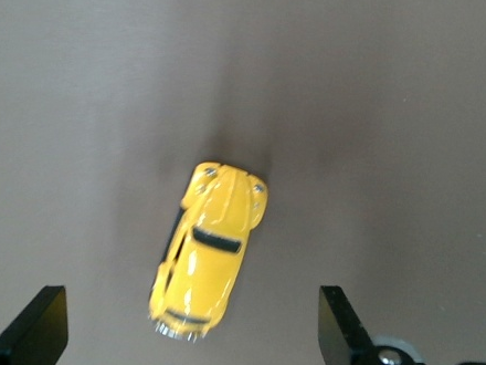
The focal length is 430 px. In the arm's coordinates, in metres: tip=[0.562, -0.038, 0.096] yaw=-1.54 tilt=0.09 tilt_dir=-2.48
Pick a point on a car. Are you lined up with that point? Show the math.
Car: at (207, 248)
Where the gripper would land: (195, 222)
Offset right in the picture ≈ 0.007 m
Offset up in the picture ≈ -0.013 m
Picture right, in the arm's axes = (cos(yaw), sin(yaw)) = (cos(-1.54), sin(-1.54)) = (0.031, -1.000)
Picture up, in the arm's axes = (-sin(yaw), cos(yaw)) = (1.000, 0.031)
Move = offset right × picture right + offset up × picture up = 0.007 × (0.031, -1.000) + (-0.013) × (1.000, 0.031) = (-0.013, -0.007) m
Goal = tip + move = (0.562, -0.038) + (-0.013, -0.007) = (0.549, -0.045) m
Distance to move = √((-0.013)² + (-0.007)²) = 0.015 m
Lined up (within 0.02 m)? 0.015 < 0.02, so yes
